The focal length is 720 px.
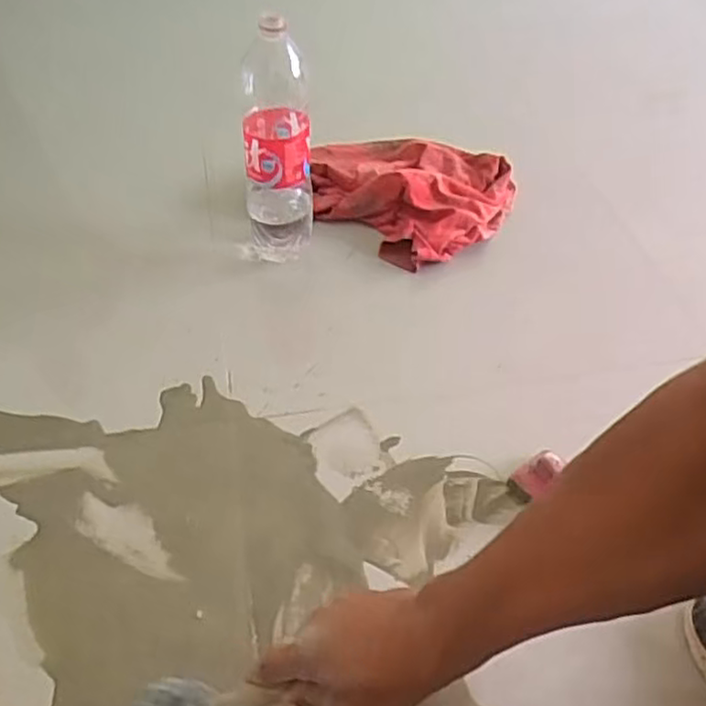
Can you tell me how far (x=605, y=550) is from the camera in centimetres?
38.2

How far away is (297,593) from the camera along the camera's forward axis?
653mm

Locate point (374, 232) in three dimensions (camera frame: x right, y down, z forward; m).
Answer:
(0.031, -0.172, 1.026)

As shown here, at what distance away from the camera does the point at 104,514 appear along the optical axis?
2.312 ft

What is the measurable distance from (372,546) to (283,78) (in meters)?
0.524

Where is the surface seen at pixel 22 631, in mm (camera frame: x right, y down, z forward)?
(-289, 244, 625)

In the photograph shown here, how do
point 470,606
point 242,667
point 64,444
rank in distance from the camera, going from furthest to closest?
point 64,444 > point 242,667 > point 470,606

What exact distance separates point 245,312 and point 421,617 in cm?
52.0

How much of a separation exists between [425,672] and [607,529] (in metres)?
0.161

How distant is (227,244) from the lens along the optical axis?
39.96 inches

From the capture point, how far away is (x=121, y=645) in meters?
0.621

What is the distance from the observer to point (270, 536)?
697mm

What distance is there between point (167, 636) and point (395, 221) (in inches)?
24.68

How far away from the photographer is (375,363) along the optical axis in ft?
2.884

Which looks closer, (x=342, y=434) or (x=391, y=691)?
(x=391, y=691)

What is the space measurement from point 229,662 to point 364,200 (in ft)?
2.122

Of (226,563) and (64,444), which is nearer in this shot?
(226,563)

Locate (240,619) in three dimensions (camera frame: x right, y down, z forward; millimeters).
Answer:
(-101, 239, 640)

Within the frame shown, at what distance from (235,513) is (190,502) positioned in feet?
0.156

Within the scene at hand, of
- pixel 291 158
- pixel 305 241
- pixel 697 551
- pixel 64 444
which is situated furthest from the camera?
pixel 305 241

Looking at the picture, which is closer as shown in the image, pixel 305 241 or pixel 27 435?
pixel 27 435

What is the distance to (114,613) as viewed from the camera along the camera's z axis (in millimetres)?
638

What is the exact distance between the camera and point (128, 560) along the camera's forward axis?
672 mm
